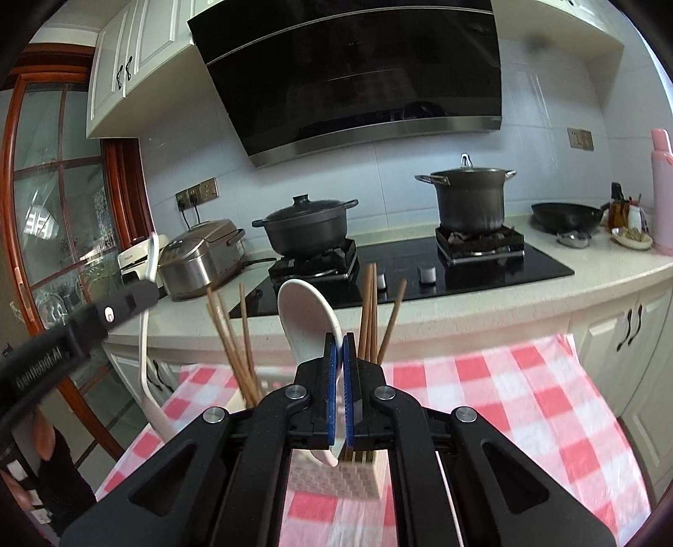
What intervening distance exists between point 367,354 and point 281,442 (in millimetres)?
171

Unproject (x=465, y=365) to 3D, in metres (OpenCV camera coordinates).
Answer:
(0.223, 0.153, 0.398)

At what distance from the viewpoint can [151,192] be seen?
1.063 m

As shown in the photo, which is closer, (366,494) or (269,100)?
(366,494)

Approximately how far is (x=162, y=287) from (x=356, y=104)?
0.966m

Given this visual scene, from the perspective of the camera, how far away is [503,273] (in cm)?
48.0

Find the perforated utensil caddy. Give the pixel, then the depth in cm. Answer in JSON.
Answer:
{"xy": [337, 477], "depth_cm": 19.7}

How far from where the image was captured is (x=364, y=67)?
572 millimetres

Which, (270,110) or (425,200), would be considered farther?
(425,200)

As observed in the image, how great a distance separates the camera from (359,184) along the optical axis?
3.003 feet

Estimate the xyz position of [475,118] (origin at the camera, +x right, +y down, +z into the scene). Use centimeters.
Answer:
(45.9, -53.4, 65.5)

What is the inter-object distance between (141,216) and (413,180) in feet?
4.341

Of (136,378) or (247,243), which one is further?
(247,243)

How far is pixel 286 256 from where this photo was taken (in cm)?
68.7

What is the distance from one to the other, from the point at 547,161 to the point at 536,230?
34.3 cm

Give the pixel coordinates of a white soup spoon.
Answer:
(309,324)

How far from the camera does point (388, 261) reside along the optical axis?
689mm

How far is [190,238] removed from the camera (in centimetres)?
74.3

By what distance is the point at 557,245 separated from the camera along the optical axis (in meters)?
0.560
